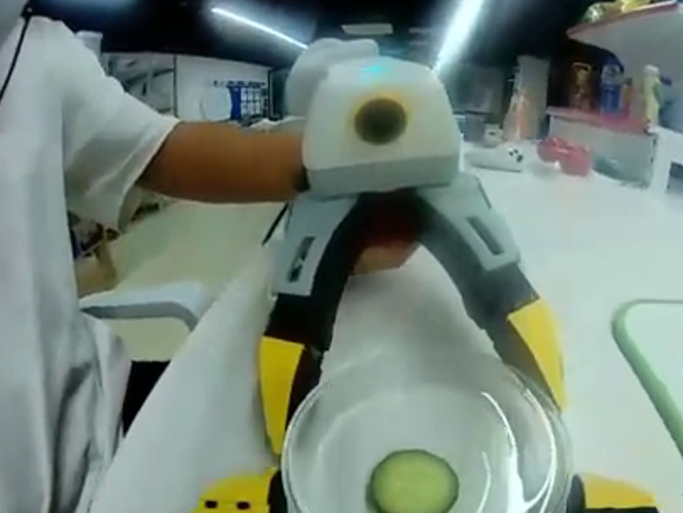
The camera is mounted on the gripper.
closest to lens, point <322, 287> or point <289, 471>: point <289, 471>
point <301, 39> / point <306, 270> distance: 661 centimetres
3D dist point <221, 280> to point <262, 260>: 191 centimetres
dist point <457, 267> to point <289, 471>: 12 centimetres
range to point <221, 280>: 210 centimetres
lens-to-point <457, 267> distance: 17 centimetres
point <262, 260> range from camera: 31 centimetres
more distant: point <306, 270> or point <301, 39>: point <301, 39>
